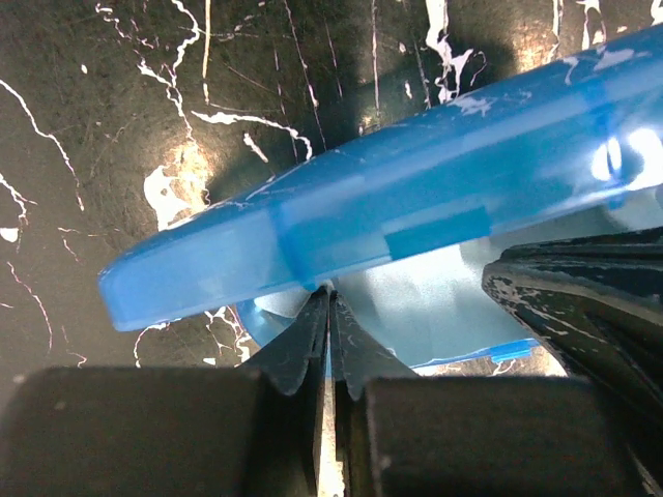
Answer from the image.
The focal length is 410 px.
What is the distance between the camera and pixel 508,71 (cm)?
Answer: 12.6 cm
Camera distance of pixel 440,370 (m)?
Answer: 0.169 m
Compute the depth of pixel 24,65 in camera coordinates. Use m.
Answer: 0.119 m
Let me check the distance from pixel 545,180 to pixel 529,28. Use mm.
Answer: 71 mm
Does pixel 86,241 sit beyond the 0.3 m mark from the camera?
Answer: nope
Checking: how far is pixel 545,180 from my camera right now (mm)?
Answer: 79 mm
